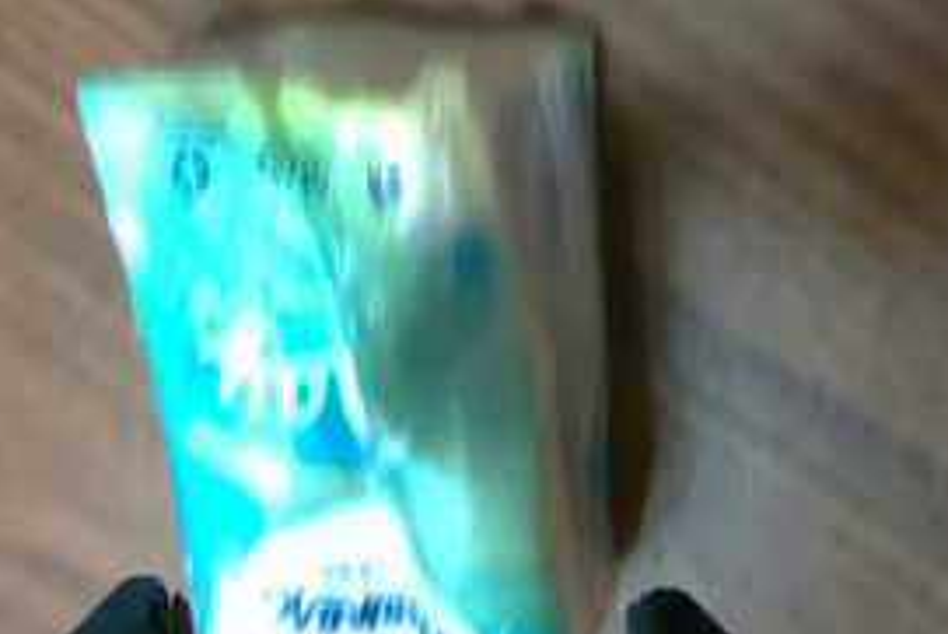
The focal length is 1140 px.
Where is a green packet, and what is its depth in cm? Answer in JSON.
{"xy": [348, 173], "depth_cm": 10.3}
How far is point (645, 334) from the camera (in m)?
0.130
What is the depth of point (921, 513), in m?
0.125
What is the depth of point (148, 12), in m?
0.139
